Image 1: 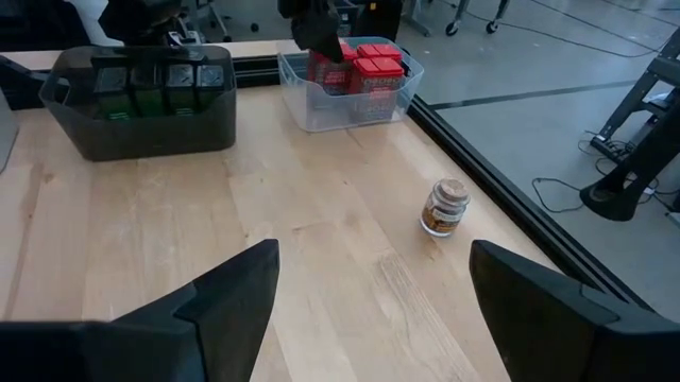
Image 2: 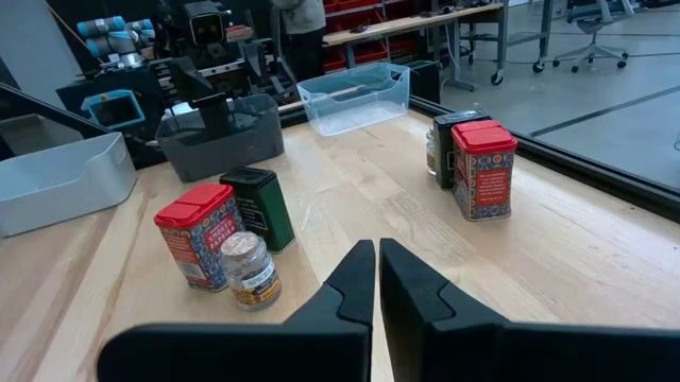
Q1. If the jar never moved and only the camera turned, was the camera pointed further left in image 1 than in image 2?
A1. Yes.

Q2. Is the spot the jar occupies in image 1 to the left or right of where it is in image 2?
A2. Right.

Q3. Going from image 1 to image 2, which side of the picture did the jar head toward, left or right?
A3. Left.

